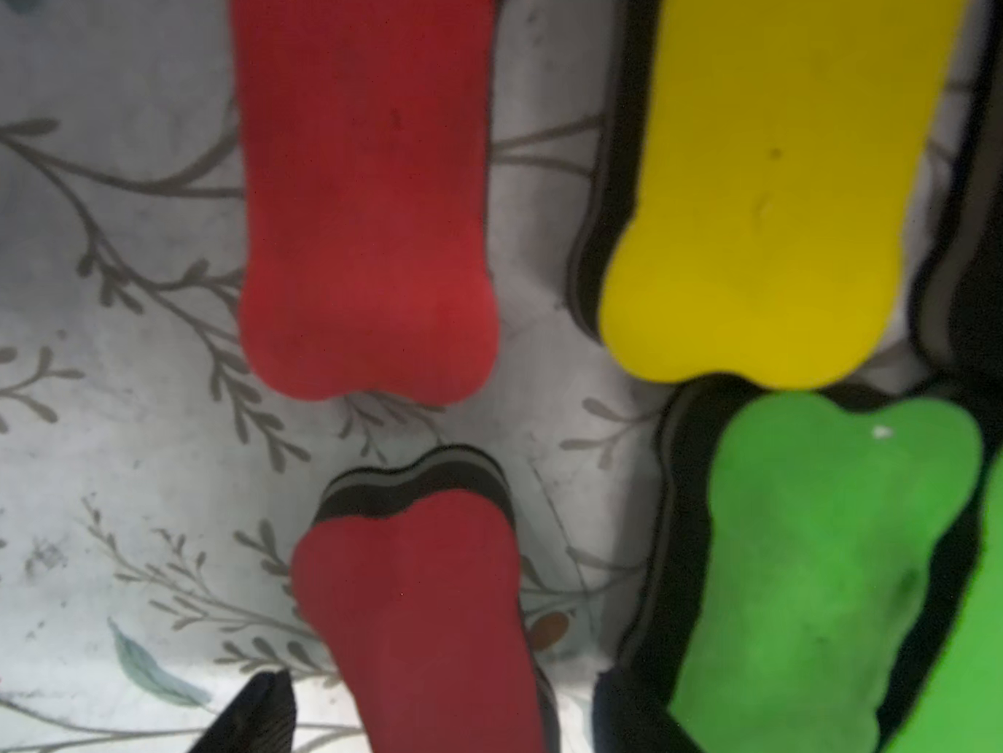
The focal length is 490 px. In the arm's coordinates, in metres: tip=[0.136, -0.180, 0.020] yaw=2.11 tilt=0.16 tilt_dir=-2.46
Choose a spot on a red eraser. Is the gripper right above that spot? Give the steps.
Red eraser: at (361, 60)
Spot straight below the gripper: (436, 694)
Gap right in the image ~ -0.007 m
Gap up in the image ~ 0.097 m
Image right, in the arm's axes = (cos(yaw), sin(yaw)) = (cos(2.11), sin(2.11)) = (-0.513, 0.858)
Image up, in the arm's axes = (-sin(yaw), cos(yaw)) = (-0.858, -0.513)
Move = gap right * image right + gap up * image up = -0.007 * (-0.513, 0.858) + 0.097 * (-0.858, -0.513) = (-0.080, -0.056) m
Target = tip + move = (0.136, -0.180) + (-0.080, -0.056) = (0.056, -0.236) m
Distance to move = sqrt((-0.080)**2 + (-0.056)**2) = 0.098 m
Lined up (within 0.02 m)? 0.098 >= 0.02, so no
